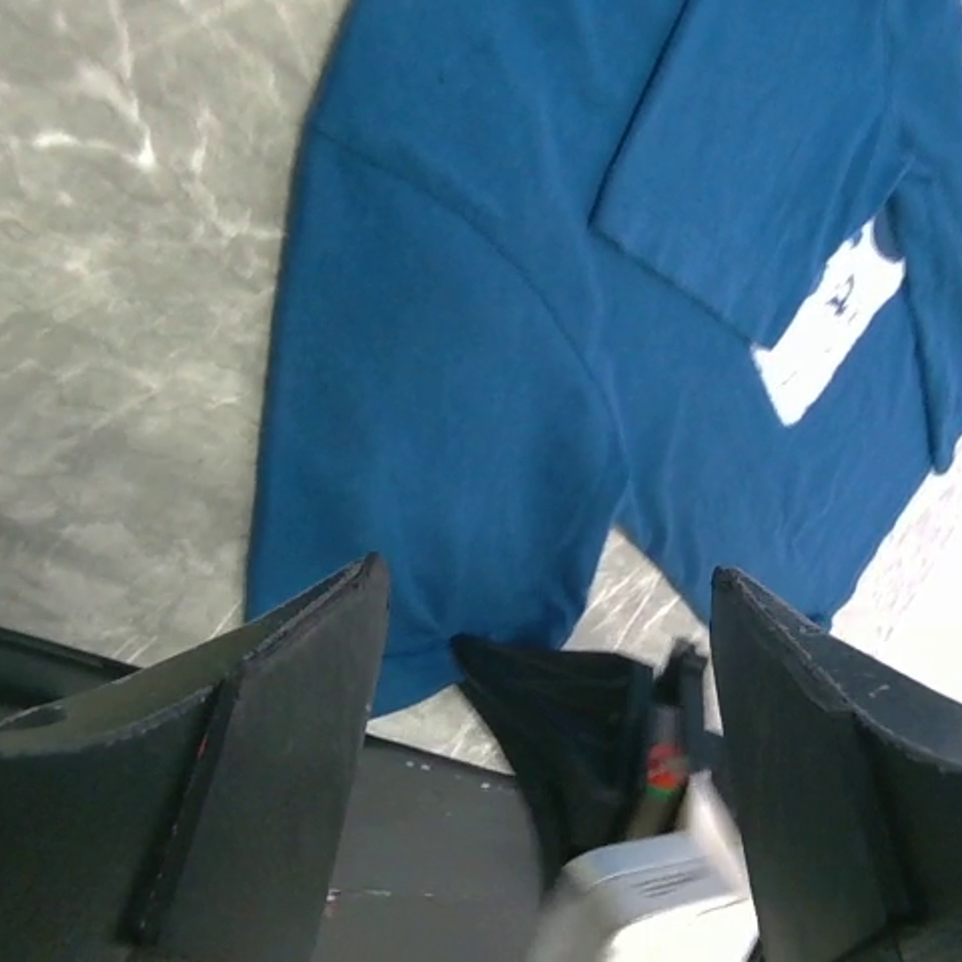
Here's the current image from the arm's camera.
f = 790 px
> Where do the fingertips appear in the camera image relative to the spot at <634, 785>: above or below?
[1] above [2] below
[1] above
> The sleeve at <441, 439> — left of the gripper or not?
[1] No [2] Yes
[2] Yes
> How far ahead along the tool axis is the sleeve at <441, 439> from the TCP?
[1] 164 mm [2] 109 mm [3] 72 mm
[2] 109 mm
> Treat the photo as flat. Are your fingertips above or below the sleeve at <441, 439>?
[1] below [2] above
[1] below
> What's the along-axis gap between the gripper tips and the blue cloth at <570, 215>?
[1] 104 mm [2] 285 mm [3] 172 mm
[3] 172 mm
